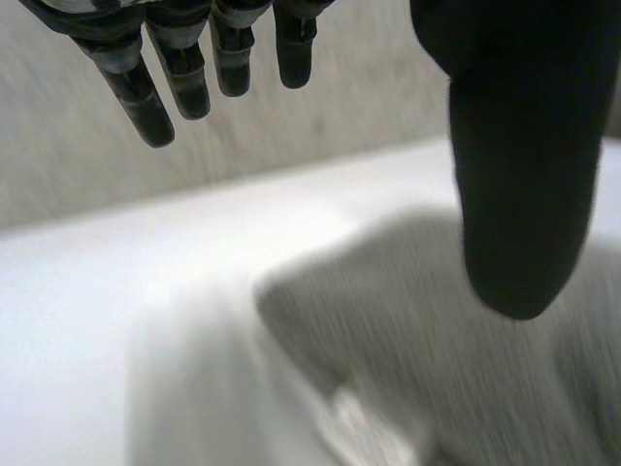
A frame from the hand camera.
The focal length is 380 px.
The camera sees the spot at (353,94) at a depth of 71cm.
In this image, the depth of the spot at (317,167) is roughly 72cm.
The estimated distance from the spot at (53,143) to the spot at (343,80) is 48cm.
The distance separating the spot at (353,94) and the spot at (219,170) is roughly 29cm.
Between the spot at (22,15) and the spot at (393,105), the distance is 60cm.
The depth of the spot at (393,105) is 76cm.
